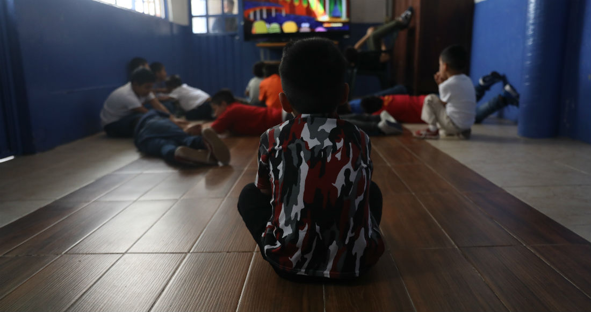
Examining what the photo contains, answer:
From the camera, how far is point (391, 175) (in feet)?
7.64

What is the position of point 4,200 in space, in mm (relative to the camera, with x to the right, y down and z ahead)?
(-1307, 199, 2012)

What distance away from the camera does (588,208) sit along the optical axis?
68.4 inches

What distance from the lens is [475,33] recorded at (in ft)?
15.2

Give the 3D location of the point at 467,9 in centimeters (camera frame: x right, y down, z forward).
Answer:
(181, -155, 473)

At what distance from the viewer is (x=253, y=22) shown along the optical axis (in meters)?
5.99

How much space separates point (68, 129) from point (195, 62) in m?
3.15

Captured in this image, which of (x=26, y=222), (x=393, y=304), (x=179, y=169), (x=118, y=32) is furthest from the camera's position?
(x=118, y=32)

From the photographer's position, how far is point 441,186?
2088 millimetres

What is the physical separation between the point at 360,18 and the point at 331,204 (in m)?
5.84

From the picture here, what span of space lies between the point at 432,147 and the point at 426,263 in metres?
1.84

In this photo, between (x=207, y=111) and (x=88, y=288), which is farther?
(x=207, y=111)

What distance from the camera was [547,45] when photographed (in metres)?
3.05

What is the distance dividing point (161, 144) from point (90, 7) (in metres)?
1.71

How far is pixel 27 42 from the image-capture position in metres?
2.96

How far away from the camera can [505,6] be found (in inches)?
154

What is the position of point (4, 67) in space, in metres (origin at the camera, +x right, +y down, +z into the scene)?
(-1.85, -0.56, 2.85)

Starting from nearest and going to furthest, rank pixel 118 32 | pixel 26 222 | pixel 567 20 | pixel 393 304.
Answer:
pixel 393 304 → pixel 26 222 → pixel 567 20 → pixel 118 32

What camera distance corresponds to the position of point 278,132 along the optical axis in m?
1.10

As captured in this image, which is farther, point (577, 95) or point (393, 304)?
point (577, 95)

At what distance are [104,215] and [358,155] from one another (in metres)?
1.19

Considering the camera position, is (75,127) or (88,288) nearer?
(88,288)

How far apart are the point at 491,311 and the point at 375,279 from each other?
0.30 metres
